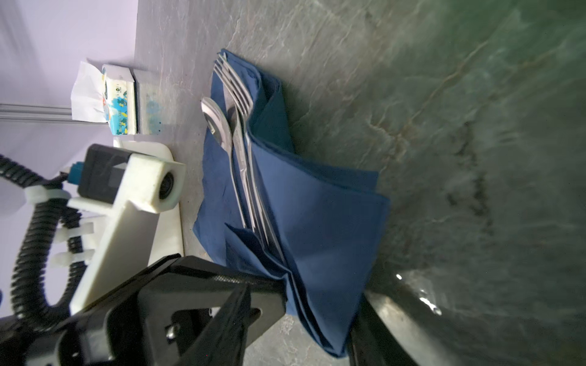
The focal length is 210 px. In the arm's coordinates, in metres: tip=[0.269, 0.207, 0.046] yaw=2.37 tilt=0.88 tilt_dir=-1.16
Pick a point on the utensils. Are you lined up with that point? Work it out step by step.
Utensils: at (240, 147)
Where the gripper would land if lowered straight down: (334, 265)
Error right in the picture ≈ -0.093 m
Error up in the picture ≈ 0.059 m
Picture right, in the arm's axes = (cos(yaw), sin(yaw)) = (cos(2.37), sin(2.37)) = (-0.717, 0.697)
Picture up, in the arm's axes = (-sin(yaw), cos(yaw)) = (-0.697, -0.717)
Move = error right × picture right + error up × picture up = -0.093 × (-0.717, 0.697) + 0.059 × (-0.697, -0.717) = (0.026, -0.107) m
Target = tip + move = (0.269, 0.207) + (0.026, -0.107) = (0.295, 0.100) m
Length of the move = √(0.026² + (-0.107)²) = 0.110 m
Lined up (within 0.02 m)? 0.110 ≥ 0.02, so no
